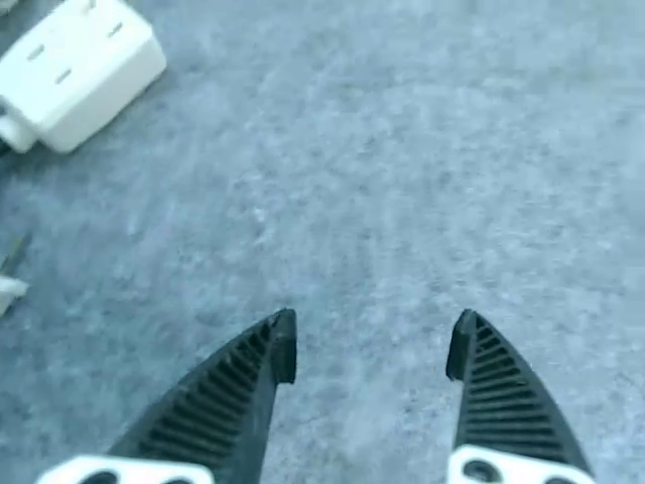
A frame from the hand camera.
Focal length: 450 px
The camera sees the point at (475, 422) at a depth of 8.5 cm.
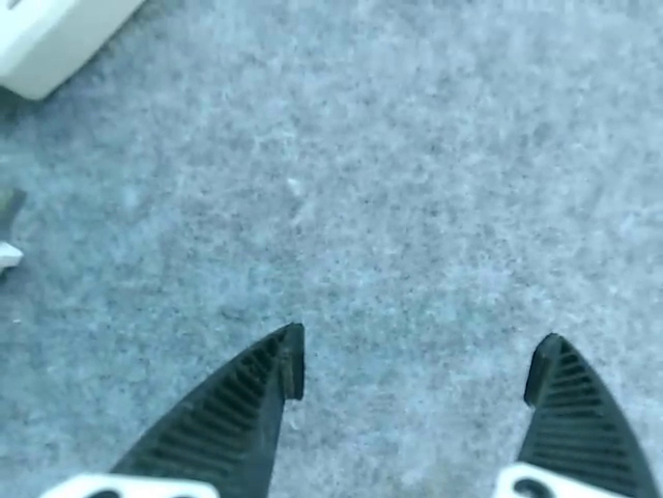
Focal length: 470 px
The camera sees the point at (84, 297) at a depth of 12.5 cm.
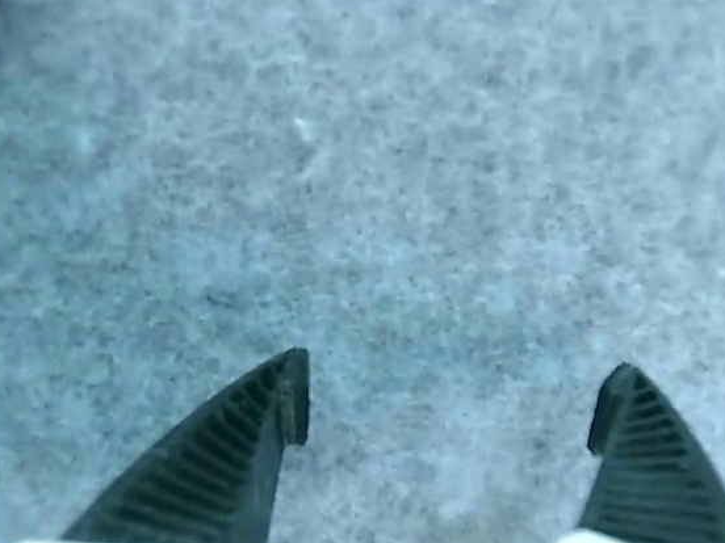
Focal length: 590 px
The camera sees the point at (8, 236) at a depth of 12.0 cm.
